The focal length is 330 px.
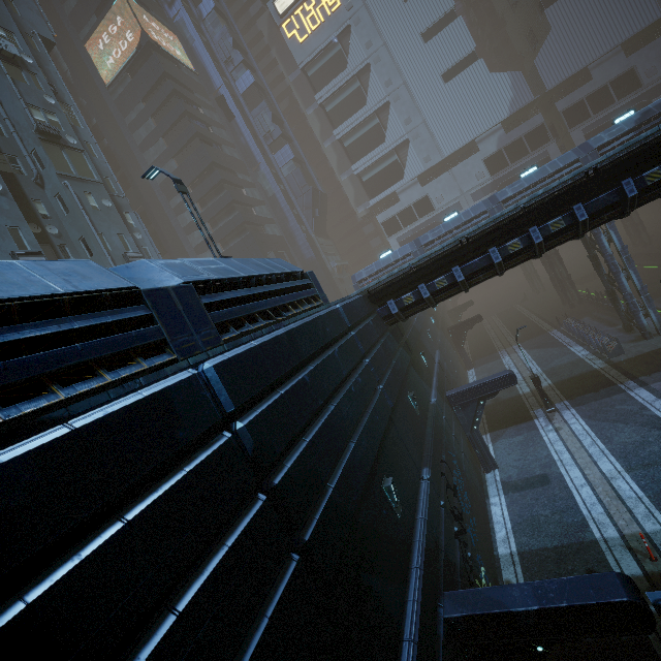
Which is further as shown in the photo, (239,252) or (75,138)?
(239,252)

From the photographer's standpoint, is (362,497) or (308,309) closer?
(362,497)

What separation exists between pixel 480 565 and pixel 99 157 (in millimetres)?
34683

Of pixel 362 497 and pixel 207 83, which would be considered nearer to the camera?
pixel 362 497

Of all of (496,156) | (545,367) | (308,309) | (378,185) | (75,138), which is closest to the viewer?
(308,309)

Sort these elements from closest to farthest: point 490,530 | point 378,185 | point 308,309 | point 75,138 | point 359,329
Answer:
point 308,309
point 359,329
point 490,530
point 75,138
point 378,185

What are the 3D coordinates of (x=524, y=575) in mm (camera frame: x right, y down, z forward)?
(7104, 8999, 12125)

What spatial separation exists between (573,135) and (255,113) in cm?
4308

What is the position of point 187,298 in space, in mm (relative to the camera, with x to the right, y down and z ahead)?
(-2321, -511, 5363)

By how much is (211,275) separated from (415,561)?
25.0ft

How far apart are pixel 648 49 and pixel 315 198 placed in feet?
139

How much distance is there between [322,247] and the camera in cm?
5125

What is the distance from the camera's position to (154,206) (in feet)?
137

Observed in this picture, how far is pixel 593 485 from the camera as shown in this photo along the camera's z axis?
14195 millimetres

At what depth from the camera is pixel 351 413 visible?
7.58 m

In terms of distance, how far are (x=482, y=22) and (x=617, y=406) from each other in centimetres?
7456

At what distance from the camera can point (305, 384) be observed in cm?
643

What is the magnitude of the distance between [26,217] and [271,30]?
181 feet

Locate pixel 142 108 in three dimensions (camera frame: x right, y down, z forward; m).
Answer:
(-23.81, -27.99, 41.75)

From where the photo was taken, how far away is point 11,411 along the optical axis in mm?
2953

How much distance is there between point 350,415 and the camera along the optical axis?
7492 mm

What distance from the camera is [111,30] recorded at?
4147cm

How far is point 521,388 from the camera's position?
83.5 ft
